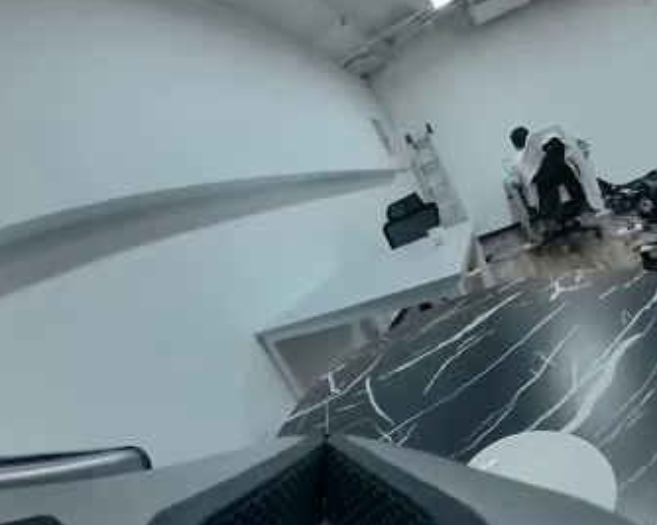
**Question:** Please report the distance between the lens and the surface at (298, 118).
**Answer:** 85.5 inches

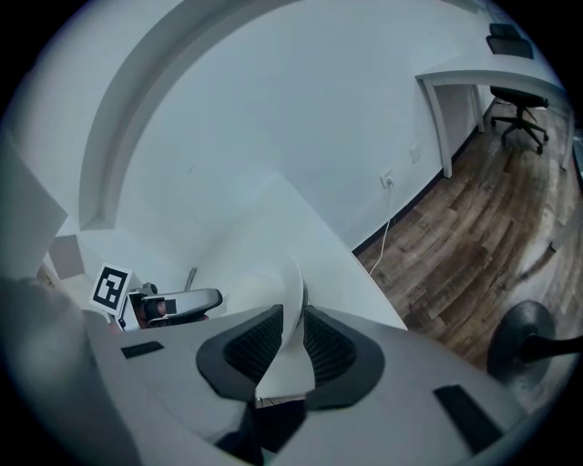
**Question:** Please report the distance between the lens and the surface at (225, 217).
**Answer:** 22.9 inches

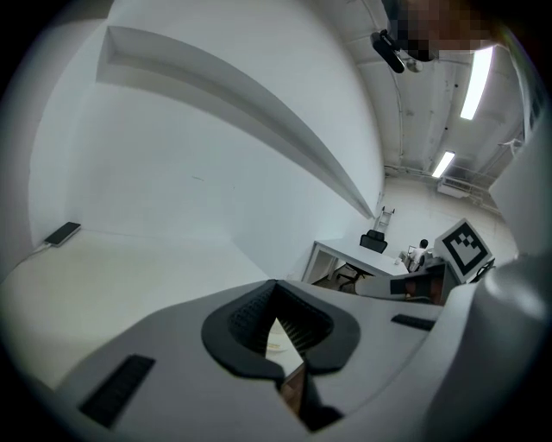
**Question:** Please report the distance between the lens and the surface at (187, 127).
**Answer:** 15.4 inches

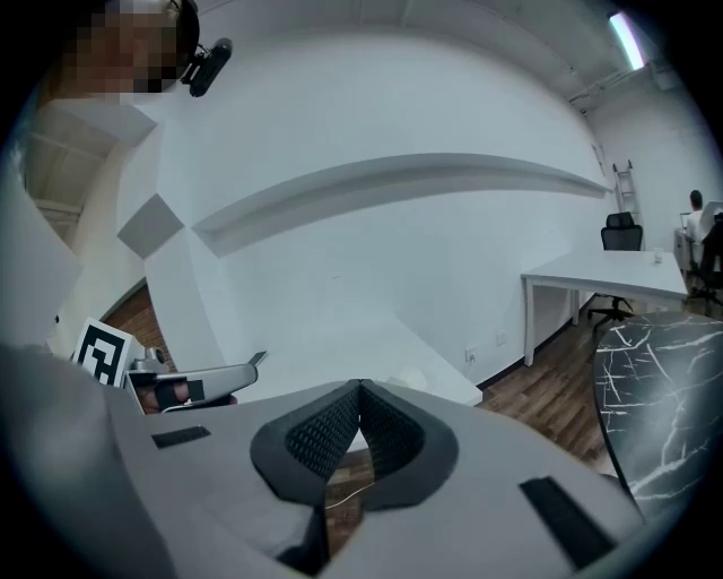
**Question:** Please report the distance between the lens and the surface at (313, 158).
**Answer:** 22.4 inches

